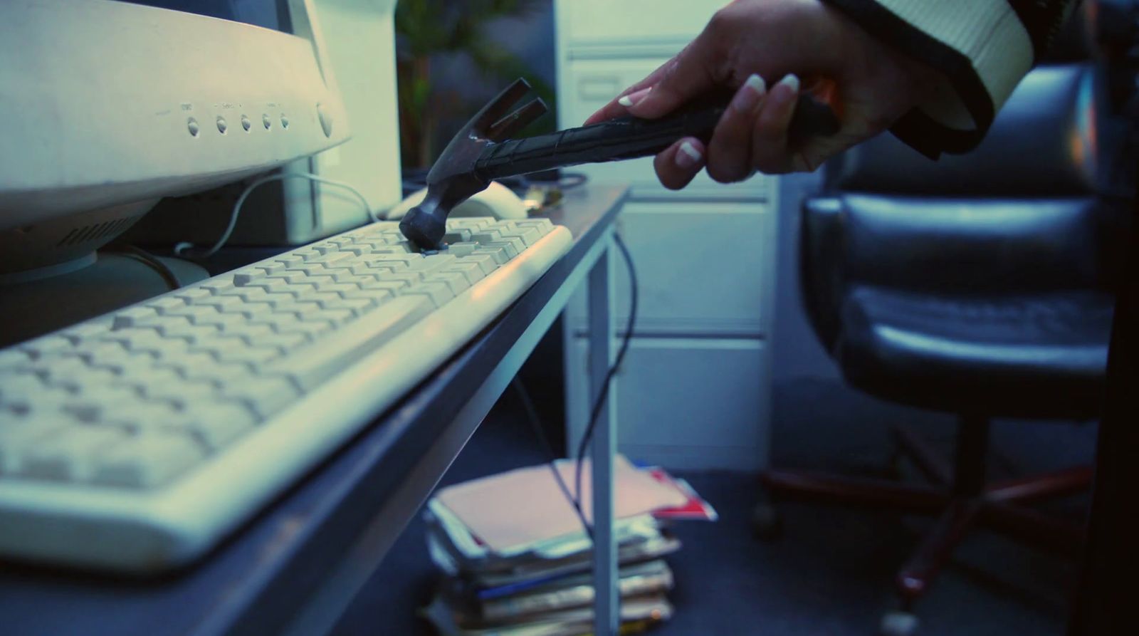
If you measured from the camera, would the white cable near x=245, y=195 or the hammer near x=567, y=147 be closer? The hammer, I think.
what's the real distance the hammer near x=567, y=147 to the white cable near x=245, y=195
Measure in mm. Somewhere around 283 millimeters.
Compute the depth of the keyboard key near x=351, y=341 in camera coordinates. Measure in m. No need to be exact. Looks like 0.52 meters.
